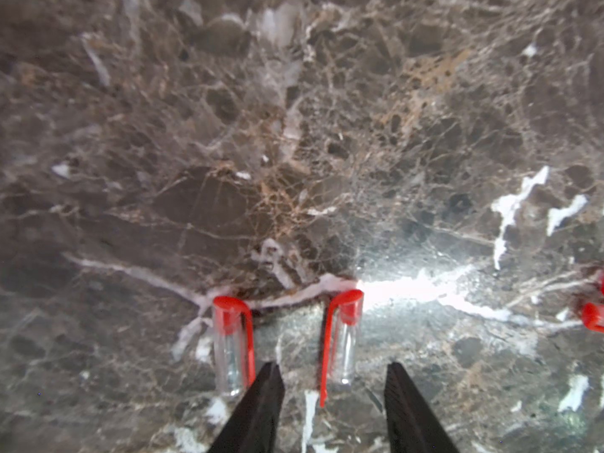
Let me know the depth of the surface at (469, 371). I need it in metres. 0.131 m.
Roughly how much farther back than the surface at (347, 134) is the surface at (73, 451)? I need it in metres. 0.028 m.
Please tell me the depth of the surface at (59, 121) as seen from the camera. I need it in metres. 0.090 m.
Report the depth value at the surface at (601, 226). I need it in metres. 0.114 m.
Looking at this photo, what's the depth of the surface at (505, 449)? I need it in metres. 0.149 m.
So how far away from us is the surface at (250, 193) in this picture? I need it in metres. 0.100 m.
